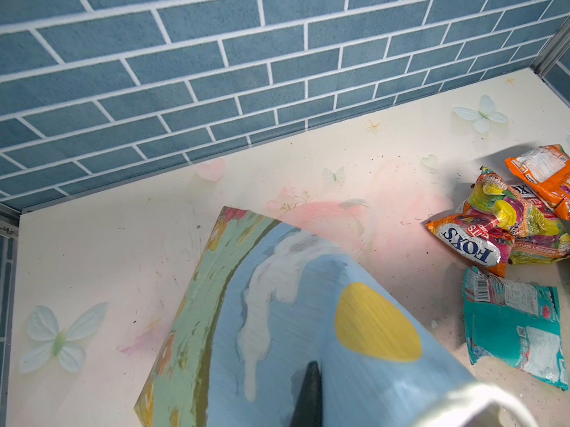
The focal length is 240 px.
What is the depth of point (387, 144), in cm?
49.0
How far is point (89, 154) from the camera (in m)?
0.394
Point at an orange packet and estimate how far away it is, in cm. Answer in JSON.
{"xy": [544, 166], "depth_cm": 42.1}
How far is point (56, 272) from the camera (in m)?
0.372
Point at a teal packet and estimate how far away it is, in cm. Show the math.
Position in the image: (511, 310)
Opposite edges: (507, 364), (528, 284)
Apparent size = √((528 - 507)² + (364 - 284)²) = 83 px
Actual size ≈ 11.8 cm
Distance from the camera = focal length × actual size / apparent size = 240 × 11.8 / 83 = 34.1 cm
